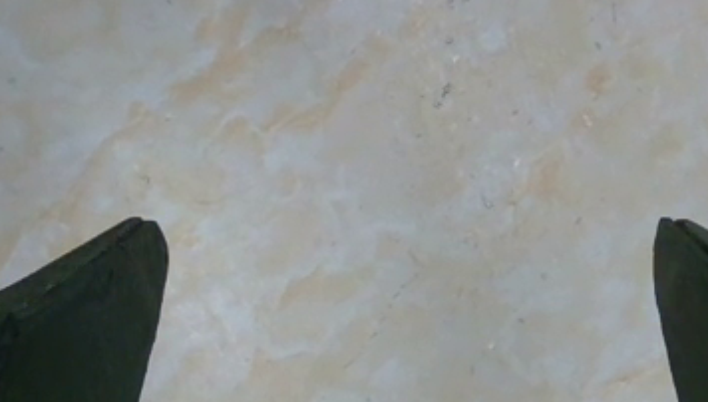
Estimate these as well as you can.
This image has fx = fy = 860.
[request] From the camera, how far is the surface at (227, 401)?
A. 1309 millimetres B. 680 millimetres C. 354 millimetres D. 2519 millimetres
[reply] C.
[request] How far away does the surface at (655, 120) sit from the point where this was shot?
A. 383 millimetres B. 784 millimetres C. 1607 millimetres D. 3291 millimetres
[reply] A.
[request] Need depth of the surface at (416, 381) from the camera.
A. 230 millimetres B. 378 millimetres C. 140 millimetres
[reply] B.
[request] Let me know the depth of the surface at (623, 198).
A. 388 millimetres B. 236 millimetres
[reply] A.
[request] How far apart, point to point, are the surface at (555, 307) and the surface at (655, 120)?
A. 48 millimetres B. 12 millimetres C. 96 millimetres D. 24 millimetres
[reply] C.
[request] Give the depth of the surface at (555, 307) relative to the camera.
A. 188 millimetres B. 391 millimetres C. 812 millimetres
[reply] B.
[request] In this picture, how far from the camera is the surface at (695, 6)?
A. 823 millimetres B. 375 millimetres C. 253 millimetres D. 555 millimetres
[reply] B.
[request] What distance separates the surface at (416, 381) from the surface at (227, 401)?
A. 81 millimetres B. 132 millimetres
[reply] A.
